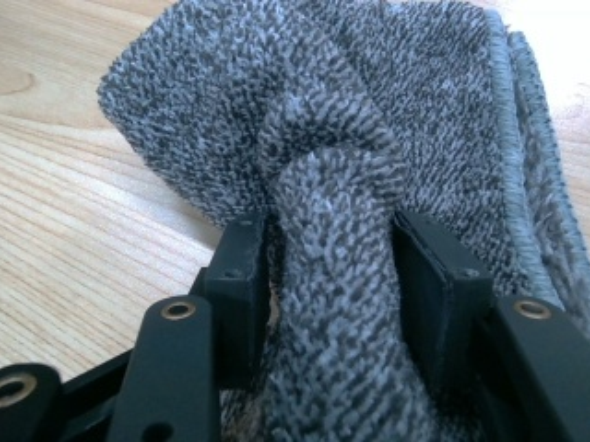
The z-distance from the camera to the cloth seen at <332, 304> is 0.068 m.
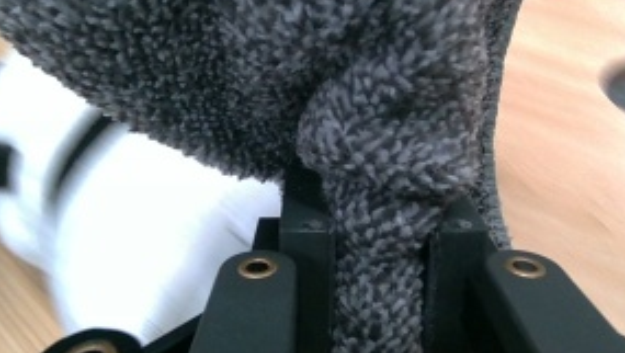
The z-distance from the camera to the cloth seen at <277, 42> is 0.069 m.
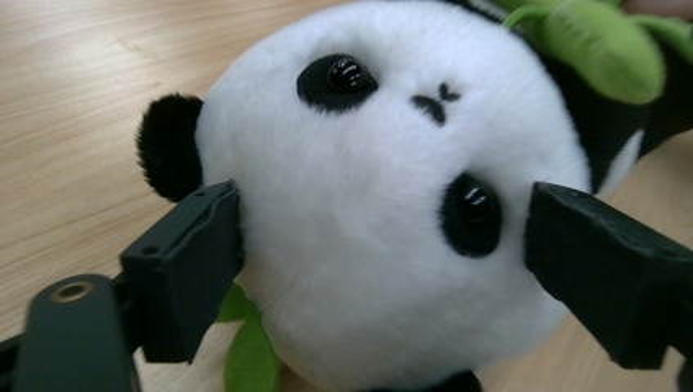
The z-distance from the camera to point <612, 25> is 0.101 m.
